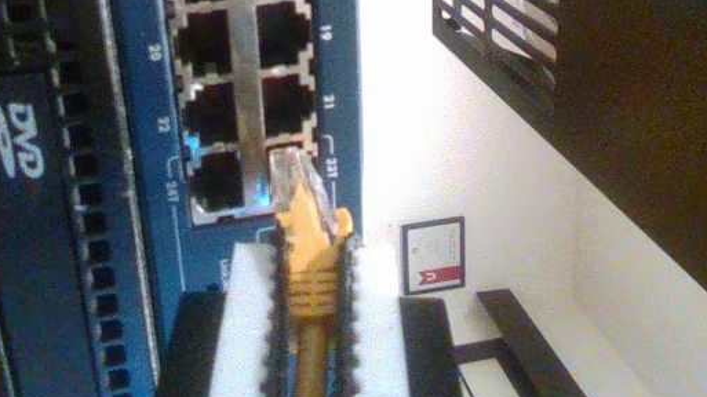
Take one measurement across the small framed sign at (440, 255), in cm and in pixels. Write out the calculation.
Real span ~ 21.5 cm
Edge pixels: (403, 257), (464, 254)
Span in pixels = sqrt((464 - 403)**2 + (257 - 254)**2) = 61 px
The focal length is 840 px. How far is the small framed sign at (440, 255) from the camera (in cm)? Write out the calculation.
Distance from the camera = focal length * real span / span in pixels = 840 * 21.5 / 61 = 296.1 cm
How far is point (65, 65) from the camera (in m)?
0.139
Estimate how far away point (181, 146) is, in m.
0.159
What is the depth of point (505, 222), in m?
2.842
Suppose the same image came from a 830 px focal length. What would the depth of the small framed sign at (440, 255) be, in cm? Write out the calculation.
Distance from the camera = focal length * real span / span in pixels = 830 * 21.5 / 61 = 292.5 cm
